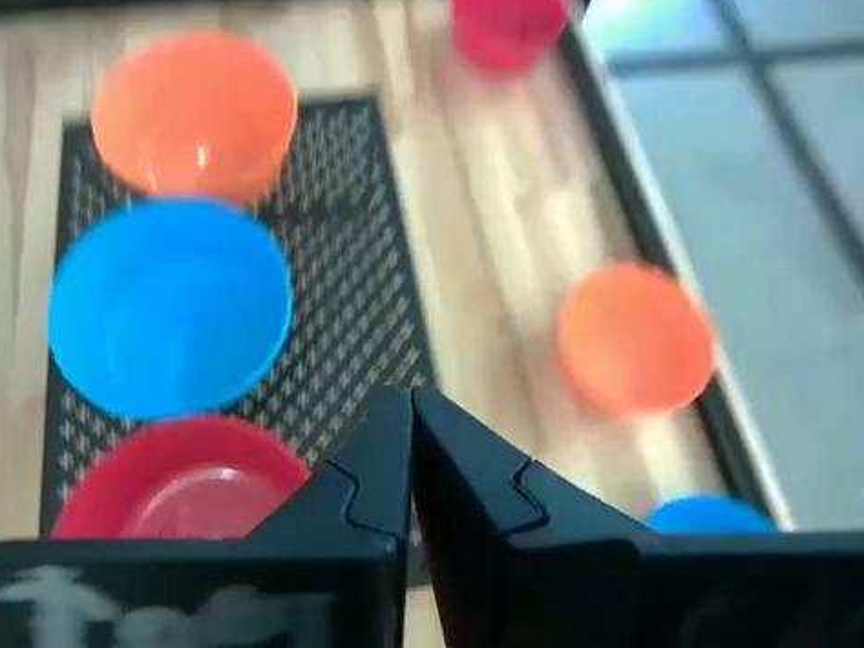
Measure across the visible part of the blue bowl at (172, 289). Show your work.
Physical size ≈ 11.8 cm
Edges: (50, 309), (291, 309)
Size in the image = 291 - 50 = 241 px
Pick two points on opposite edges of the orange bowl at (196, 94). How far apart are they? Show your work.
Physical size ≈ 11.5 cm
Edges: (93, 101), (294, 127)
Size in the image = √((294 - 93)² + (127 - 101)²) = 203 px
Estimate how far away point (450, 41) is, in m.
0.633
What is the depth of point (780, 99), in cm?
174.8
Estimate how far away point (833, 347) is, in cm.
142.0
